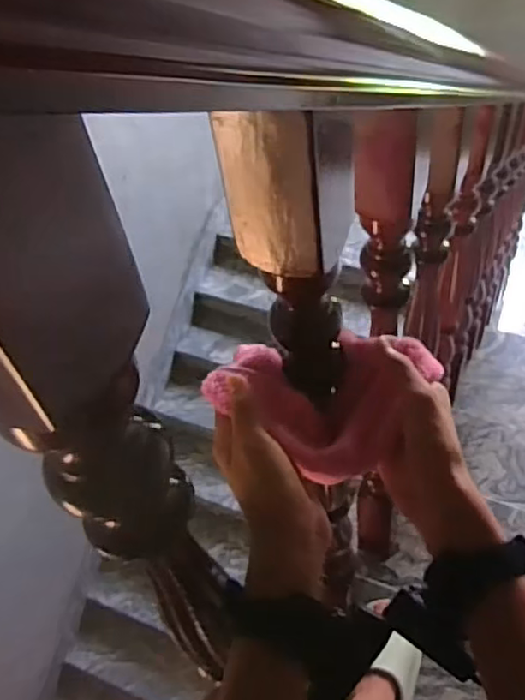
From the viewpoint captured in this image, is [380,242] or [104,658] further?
[104,658]

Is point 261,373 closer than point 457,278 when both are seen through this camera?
Yes

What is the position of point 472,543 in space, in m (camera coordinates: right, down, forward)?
(0.131, 0.121, 0.382)

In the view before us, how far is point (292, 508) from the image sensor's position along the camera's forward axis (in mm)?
387

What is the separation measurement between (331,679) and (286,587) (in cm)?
6.9

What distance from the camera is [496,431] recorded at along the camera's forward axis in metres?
1.322

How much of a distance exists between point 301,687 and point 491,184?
967mm

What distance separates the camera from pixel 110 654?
2500mm

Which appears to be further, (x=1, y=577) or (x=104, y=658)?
(x=104, y=658)

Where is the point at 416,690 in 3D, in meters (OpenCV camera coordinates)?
(0.198, 0.438, 0.780)

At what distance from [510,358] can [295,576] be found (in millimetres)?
1541

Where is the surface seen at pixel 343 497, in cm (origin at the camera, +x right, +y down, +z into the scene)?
(8.2, 14.8, 62.9)

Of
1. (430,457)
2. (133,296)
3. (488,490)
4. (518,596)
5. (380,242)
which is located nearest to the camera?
(133,296)

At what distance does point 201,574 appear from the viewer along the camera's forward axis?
38.5 cm

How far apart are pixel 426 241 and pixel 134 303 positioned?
2.041ft

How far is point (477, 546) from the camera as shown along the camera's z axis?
380 mm

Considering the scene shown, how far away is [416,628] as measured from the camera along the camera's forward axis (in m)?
0.409

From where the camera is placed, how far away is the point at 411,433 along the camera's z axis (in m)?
0.421

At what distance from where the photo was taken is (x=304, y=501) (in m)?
0.391

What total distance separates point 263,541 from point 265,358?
0.135 meters

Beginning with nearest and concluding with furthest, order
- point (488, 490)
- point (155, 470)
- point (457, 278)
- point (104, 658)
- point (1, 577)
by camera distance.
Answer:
point (155, 470)
point (457, 278)
point (488, 490)
point (1, 577)
point (104, 658)

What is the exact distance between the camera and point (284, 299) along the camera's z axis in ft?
1.454

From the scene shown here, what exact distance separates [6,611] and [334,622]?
2224 millimetres
